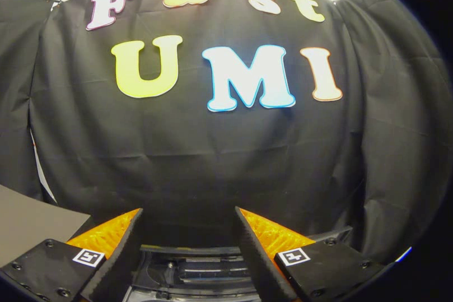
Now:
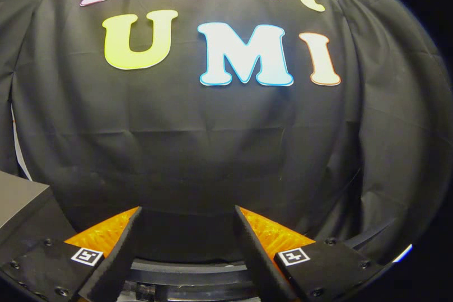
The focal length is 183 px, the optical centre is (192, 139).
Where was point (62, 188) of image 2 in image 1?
[84, 205]
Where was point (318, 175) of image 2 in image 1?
[323, 187]
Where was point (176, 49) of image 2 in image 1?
[183, 76]
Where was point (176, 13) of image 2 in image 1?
[180, 39]
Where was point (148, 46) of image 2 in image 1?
[157, 74]
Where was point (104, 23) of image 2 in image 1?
[112, 50]
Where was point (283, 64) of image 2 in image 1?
[285, 85]
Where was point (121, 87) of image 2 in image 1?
[135, 114]
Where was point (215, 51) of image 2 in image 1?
[220, 77]
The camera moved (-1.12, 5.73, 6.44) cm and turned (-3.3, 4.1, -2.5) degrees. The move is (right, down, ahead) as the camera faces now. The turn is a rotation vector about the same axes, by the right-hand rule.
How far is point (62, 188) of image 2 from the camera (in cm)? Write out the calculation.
Match in image 1: (84, 205)
Lens distortion: too large to triangulate
Estimated depth ≈ 68.5 cm
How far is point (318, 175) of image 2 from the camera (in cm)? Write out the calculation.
Match in image 1: (323, 187)
Lens distortion: too large to triangulate
Estimated depth ≈ 68.3 cm
